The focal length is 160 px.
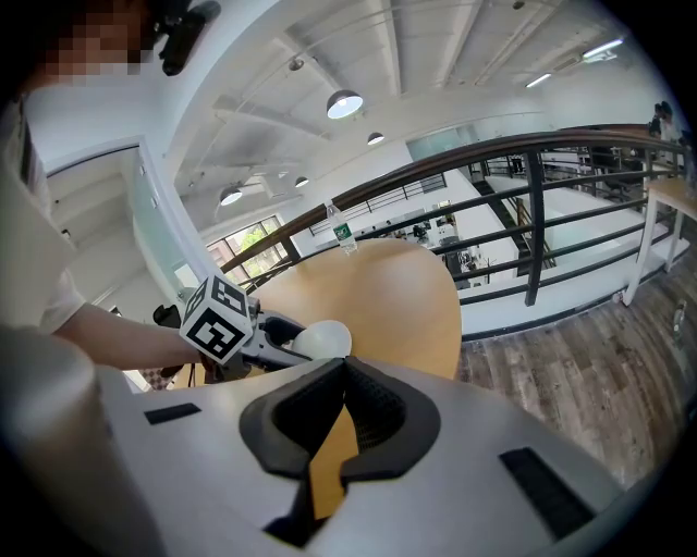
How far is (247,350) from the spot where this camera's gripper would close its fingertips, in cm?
14.7

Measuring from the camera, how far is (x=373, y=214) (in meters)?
5.945

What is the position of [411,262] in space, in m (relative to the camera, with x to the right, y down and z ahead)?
(0.163, -0.021, 0.408)

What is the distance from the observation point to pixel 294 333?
286mm

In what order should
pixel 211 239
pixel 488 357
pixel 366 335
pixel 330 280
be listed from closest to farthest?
pixel 366 335 < pixel 330 280 < pixel 488 357 < pixel 211 239

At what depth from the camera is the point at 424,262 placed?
1.241 ft

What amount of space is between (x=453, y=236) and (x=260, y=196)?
270.03 inches

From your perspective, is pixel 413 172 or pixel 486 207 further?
pixel 486 207

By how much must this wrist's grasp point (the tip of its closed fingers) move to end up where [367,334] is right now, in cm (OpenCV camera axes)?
(4.0, 5.6, 16.1)

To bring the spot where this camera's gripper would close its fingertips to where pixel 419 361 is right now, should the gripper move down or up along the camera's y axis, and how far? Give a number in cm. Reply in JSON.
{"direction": "down", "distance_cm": 6.4}

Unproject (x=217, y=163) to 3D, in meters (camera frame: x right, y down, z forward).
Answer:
(-3.355, -2.754, 3.097)

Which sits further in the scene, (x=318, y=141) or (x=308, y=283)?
(x=318, y=141)

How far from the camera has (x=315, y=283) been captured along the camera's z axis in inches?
22.52

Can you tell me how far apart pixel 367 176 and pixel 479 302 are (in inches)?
245.32

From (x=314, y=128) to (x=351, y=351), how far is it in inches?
247.83

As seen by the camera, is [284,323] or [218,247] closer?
[284,323]

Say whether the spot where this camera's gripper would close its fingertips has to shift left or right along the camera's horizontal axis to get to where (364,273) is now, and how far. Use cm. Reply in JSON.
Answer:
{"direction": "right", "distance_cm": 5.4}

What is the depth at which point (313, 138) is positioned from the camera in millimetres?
4723

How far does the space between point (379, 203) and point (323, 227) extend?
2.297 metres

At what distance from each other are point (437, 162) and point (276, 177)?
5114 mm

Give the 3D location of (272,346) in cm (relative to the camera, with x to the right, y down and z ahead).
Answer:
(-10.7, 10.8, 21.0)

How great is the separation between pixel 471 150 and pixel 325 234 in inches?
232.43

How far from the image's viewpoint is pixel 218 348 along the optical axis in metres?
0.153

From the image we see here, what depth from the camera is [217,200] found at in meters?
3.784

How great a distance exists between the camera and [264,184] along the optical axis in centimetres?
399.7

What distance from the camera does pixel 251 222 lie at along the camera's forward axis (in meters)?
4.813

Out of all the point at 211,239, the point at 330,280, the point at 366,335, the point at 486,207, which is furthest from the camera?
the point at 211,239
